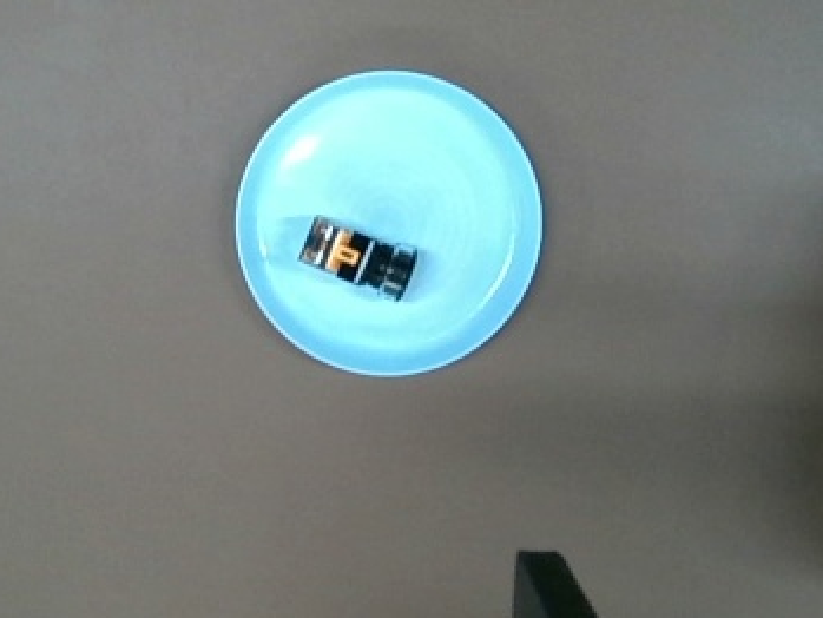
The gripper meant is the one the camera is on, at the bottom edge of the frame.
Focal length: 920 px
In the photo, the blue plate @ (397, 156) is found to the right of the gripper.
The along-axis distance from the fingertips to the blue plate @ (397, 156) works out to 0.416m.
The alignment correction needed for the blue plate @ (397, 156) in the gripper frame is 0.069m right and 0.088m up.
